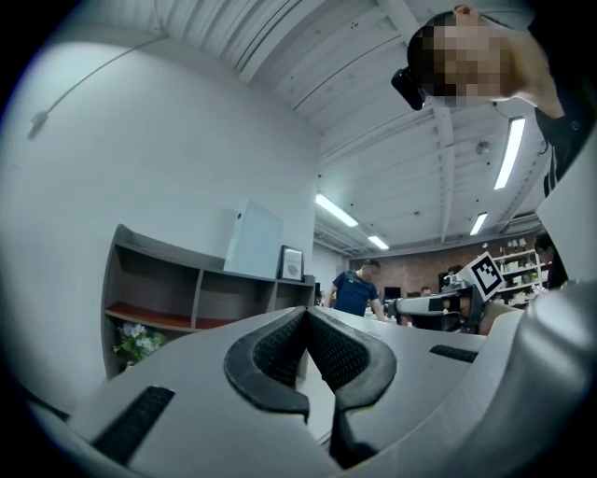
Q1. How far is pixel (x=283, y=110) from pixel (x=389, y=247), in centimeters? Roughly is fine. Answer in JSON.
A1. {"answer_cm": 495}

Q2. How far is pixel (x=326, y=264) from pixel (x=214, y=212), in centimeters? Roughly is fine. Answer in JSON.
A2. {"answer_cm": 436}

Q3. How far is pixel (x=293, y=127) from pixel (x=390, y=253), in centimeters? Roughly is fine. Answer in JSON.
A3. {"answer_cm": 500}

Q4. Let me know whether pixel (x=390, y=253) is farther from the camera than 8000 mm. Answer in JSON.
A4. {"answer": false}

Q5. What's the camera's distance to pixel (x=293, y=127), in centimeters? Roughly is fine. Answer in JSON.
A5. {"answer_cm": 111}

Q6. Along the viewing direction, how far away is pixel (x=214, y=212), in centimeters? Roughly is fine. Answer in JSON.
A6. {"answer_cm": 58}

